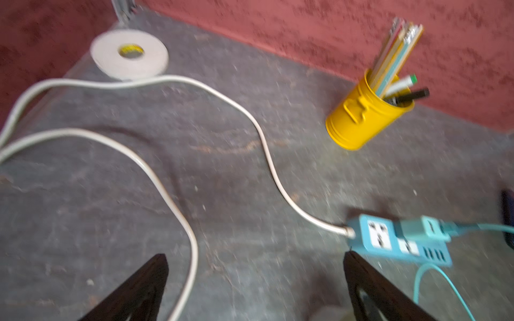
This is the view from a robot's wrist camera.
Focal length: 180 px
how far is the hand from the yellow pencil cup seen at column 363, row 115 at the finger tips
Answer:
~11.9in
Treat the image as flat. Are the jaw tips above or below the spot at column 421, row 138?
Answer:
Below
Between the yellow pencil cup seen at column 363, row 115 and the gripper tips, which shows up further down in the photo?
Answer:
The gripper tips
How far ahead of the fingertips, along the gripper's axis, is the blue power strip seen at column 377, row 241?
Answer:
~4.9in
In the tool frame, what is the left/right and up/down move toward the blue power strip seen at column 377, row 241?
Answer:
Right: 7.1in, down: 5.3in
